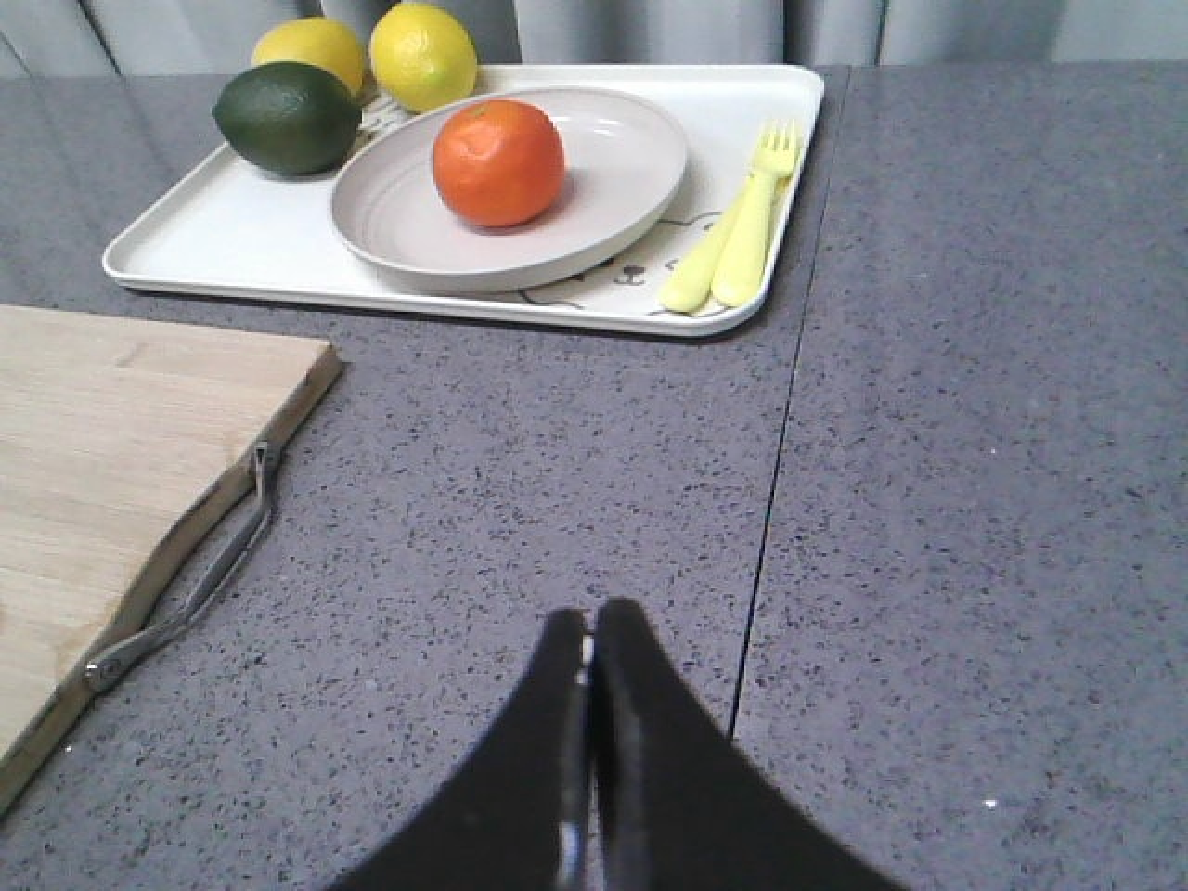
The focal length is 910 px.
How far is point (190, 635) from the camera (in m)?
0.34
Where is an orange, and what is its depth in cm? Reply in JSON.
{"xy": [496, 149], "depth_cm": 46.5}
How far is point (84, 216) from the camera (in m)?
0.60
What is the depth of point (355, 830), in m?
0.28
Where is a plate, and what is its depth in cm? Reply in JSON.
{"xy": [624, 143], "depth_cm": 56.1}
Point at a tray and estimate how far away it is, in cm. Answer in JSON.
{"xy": [236, 232], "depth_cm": 54.8}
